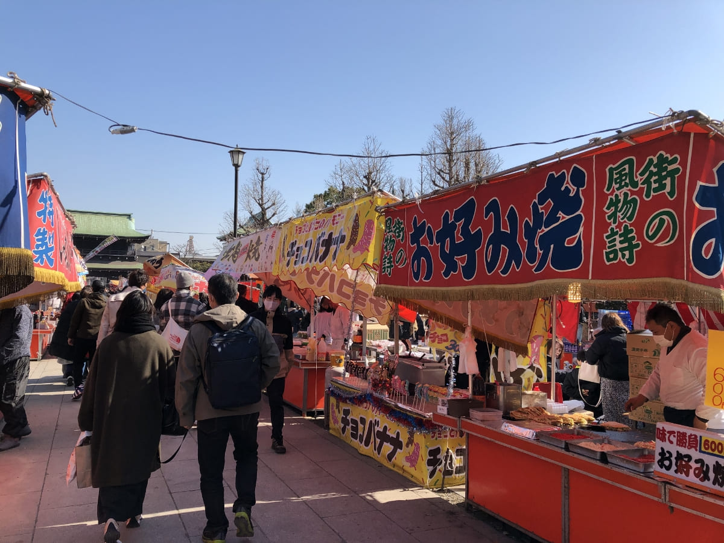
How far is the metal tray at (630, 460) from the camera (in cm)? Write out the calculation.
Endpoints: (607, 460), (654, 460)
Real size ≈ 30.5 cm
Size in the image = 654 - 607 = 47 px
Focal length ≈ 530 px
Distance from the camera = focal length × real size / size in the image = 530 × 30.5 / 47 = 343.9 cm
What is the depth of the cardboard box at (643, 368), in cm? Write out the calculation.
Endpoints: (628, 361), (658, 361)
Real size ≈ 37.6 cm
Size in the image = 658 - 628 = 30 px
Distance from the camera = focal length × real size / size in the image = 530 × 37.6 / 30 = 664.3 cm
